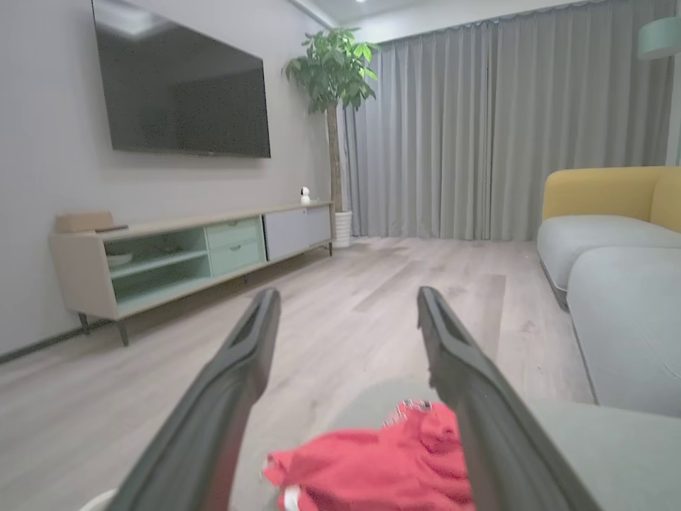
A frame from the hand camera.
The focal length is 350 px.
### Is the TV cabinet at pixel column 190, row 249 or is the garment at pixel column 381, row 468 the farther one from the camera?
Of the TV cabinet at pixel column 190, row 249 and the garment at pixel column 381, row 468, the one with the larger depth is the TV cabinet.

